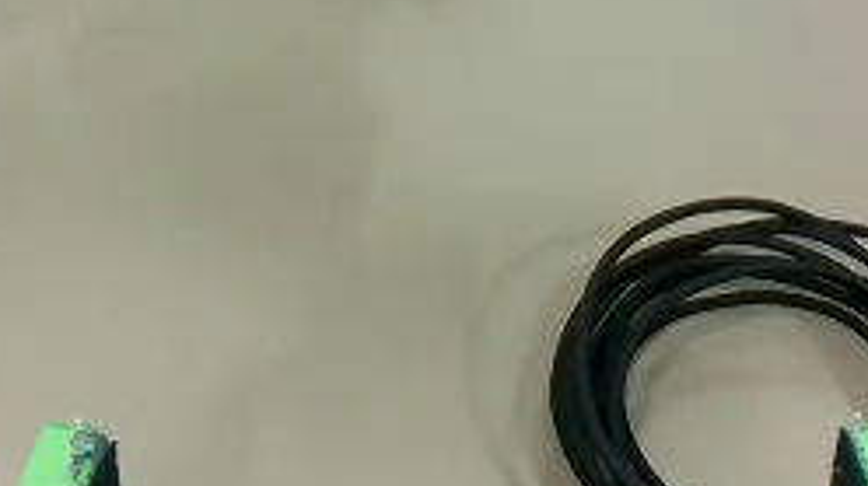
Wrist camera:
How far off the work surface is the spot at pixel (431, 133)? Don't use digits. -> zero centimetres
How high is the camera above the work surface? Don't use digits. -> thirty-four centimetres
